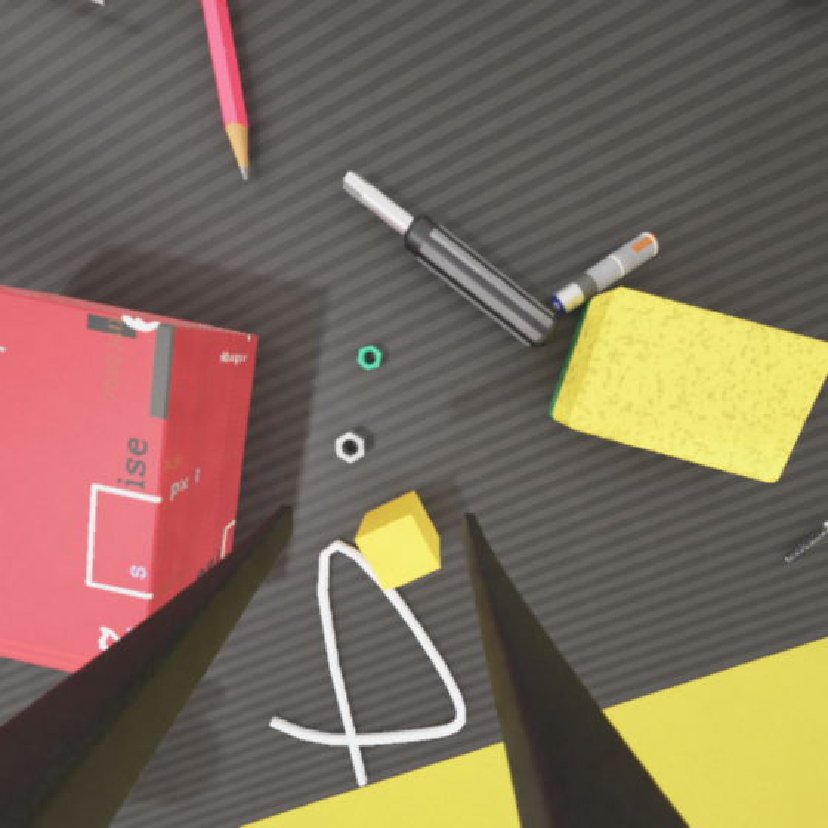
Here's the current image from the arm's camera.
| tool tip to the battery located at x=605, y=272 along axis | 6.3 centimeters. |
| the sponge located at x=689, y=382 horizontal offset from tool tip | Right by 11.5 centimeters. |
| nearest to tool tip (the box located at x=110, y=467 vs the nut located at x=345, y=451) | The nut. |
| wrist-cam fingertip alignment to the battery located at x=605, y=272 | Right by 8.9 centimeters; up by 8.0 centimeters. |
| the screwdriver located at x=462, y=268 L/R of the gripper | Right. |
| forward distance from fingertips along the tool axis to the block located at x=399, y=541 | 4.4 centimeters. |
